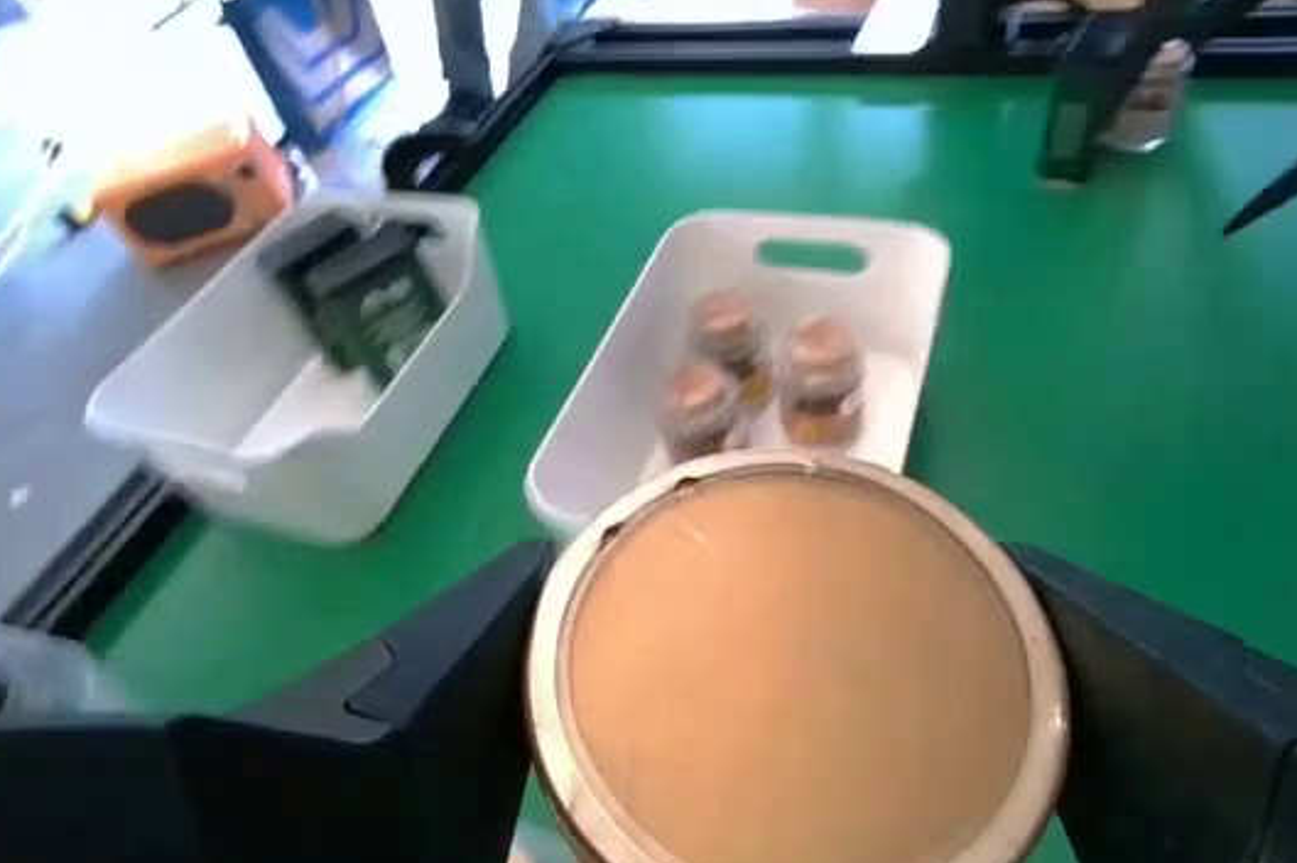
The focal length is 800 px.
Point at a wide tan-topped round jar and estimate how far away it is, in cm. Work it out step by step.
Pixel: (795, 668)
Edge pixels: (528, 661), (1060, 661)
Span in pixels = 1060 - 528 = 532 px
Actual span ≈ 5.6 cm
Distance = focal length * actual span / span in pixels = 800 * 5.6 / 532 = 8.4 cm
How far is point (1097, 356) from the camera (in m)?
0.412
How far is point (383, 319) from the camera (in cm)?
44.3
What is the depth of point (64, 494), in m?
1.906
